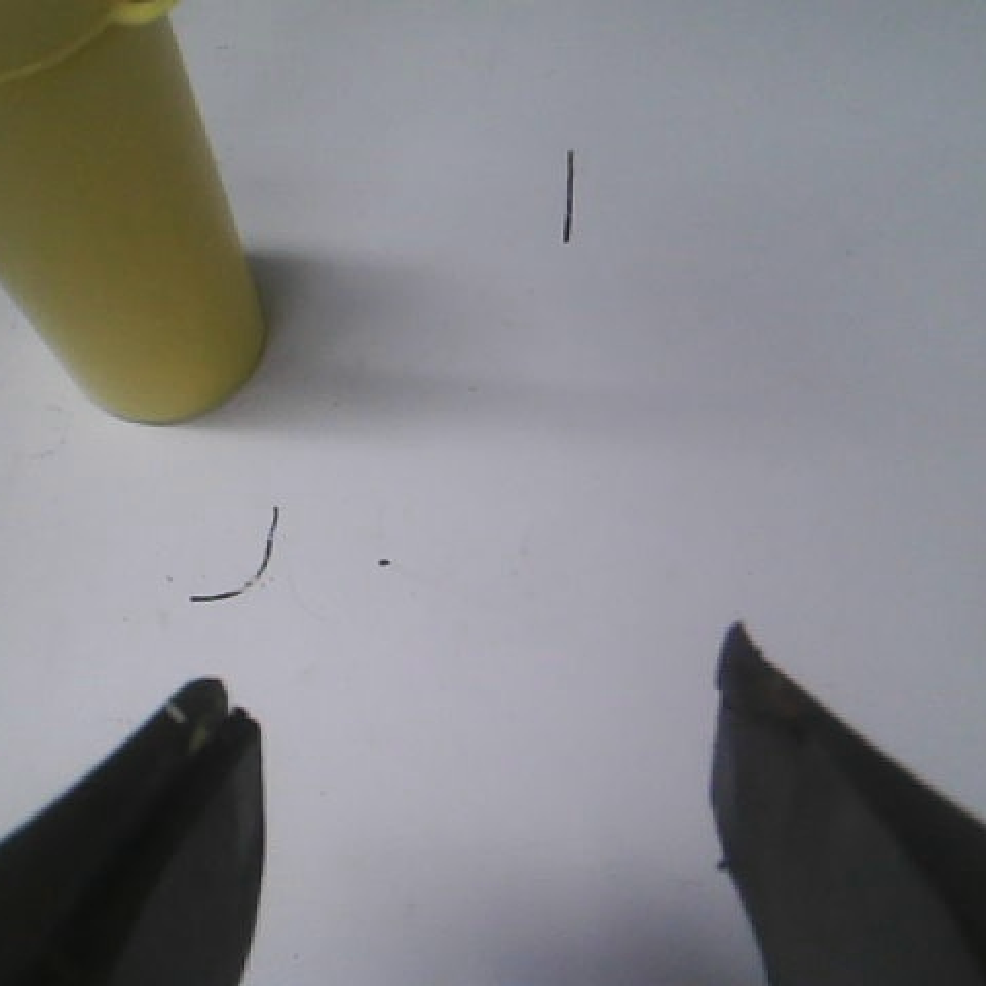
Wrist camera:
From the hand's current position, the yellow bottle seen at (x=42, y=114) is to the left.
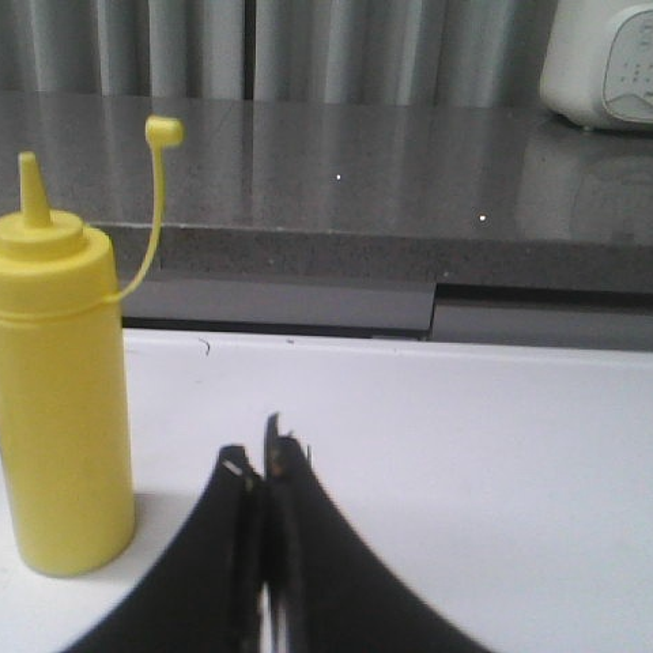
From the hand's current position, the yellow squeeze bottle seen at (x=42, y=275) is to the left.
